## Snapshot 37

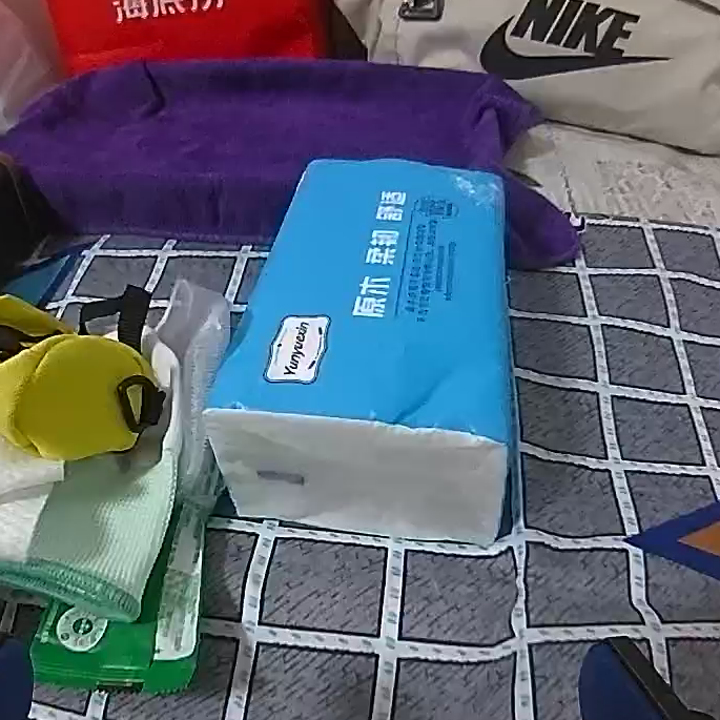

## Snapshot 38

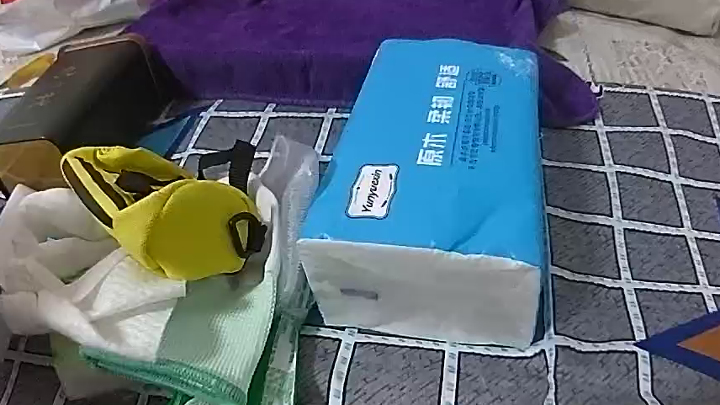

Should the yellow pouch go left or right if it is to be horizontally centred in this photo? Right
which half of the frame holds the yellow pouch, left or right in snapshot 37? Left
